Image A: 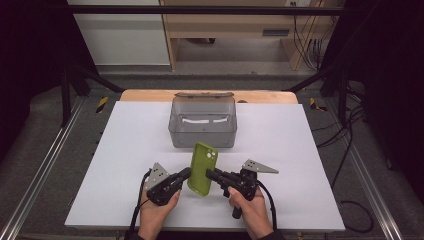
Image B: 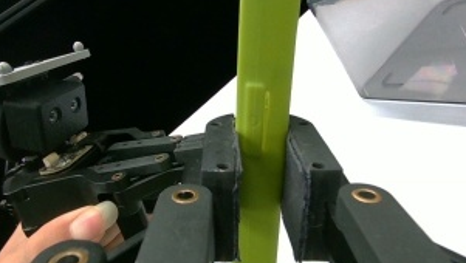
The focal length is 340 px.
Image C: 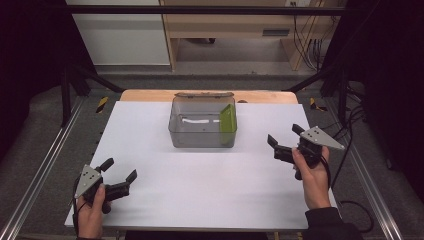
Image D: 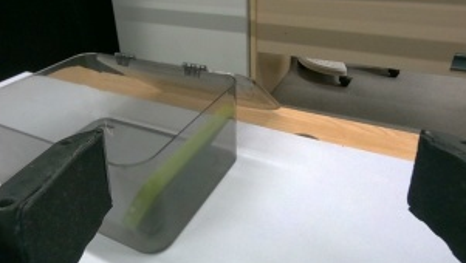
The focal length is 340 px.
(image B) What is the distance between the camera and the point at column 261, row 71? 8.8 cm
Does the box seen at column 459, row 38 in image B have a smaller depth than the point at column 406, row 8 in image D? yes
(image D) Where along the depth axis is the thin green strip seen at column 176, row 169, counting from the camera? 26.9 cm
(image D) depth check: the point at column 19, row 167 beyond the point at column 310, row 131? no
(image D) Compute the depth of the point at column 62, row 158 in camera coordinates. 7.5 cm
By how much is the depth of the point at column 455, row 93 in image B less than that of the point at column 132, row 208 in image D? 3.5 cm
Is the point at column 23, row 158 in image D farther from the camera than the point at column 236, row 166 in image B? yes
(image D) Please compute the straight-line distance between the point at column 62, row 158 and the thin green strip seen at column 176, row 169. 19.6 cm
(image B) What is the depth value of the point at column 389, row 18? 21.5 cm
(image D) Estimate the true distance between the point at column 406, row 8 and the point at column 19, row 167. 127.0 cm
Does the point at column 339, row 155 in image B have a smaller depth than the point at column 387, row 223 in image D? yes
